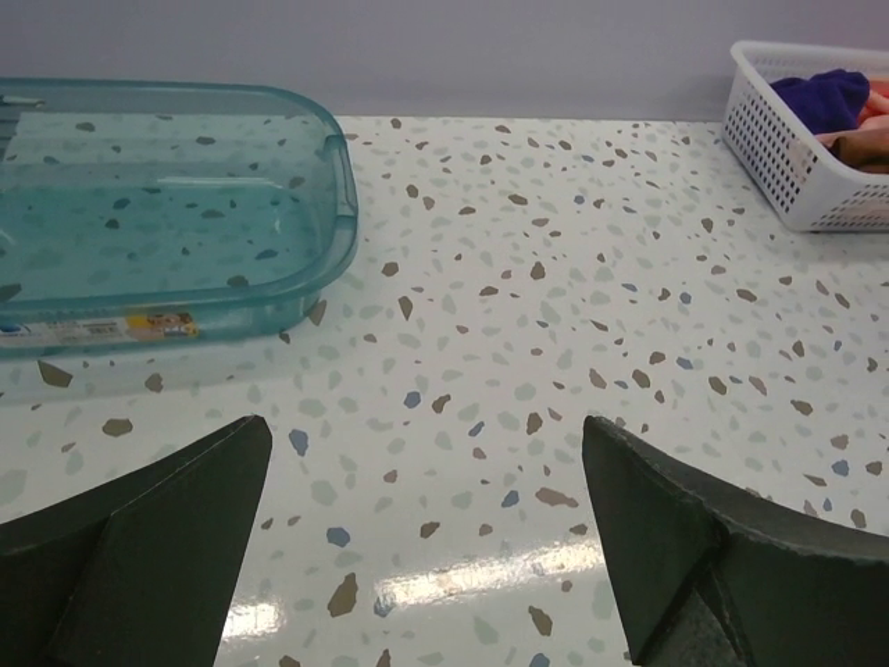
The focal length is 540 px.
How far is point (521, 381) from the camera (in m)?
0.442
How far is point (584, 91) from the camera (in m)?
0.700
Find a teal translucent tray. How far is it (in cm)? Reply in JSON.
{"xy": [174, 211], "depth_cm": 49.2}
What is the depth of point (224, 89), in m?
0.475
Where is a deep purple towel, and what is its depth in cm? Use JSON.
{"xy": [828, 100], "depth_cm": 63.7}
